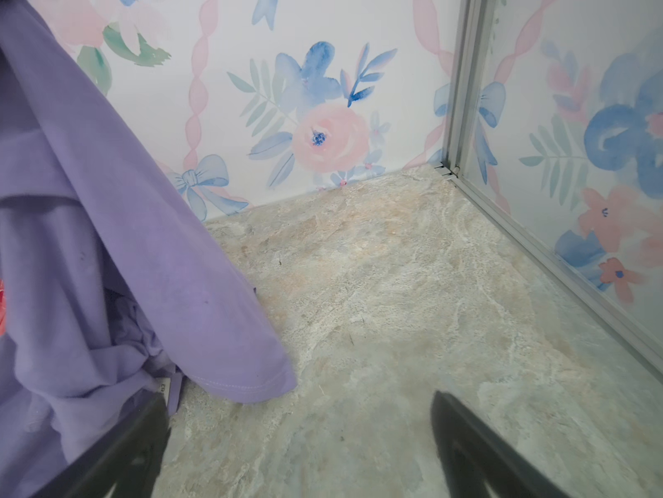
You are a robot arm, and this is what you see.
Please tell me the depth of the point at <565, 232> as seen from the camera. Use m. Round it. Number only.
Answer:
0.41
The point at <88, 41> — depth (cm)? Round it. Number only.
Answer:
36
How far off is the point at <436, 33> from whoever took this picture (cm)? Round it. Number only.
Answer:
46
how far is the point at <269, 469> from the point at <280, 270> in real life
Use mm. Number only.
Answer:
228
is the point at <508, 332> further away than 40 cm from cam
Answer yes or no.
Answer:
No
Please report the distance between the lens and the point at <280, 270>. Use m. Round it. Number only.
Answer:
0.41
